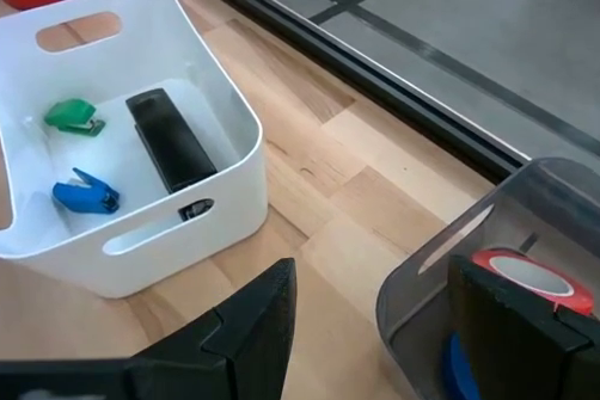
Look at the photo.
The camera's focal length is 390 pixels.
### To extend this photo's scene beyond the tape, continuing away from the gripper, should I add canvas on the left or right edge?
Right.

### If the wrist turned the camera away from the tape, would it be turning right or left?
Left.

